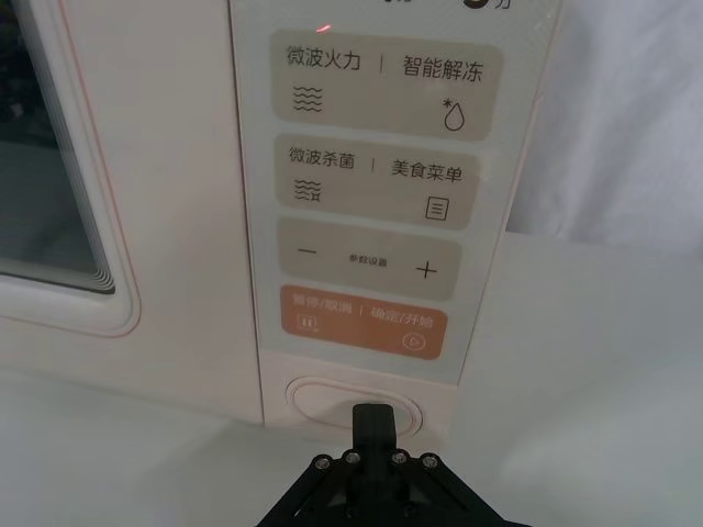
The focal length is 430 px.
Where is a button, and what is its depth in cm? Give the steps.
Position in the image: (377, 260)
Edges: (278, 244), (457, 273)
Apparent span = √((457 − 278)² + (273 − 244)²) = 181 px
Physical span ≈ 5.9 cm
Depth = focal length × physical span / apparent span = 430 × 5.9 / 181 = 14.0 cm
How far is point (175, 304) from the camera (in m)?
0.172
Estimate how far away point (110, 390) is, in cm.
23.0
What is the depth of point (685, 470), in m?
0.214
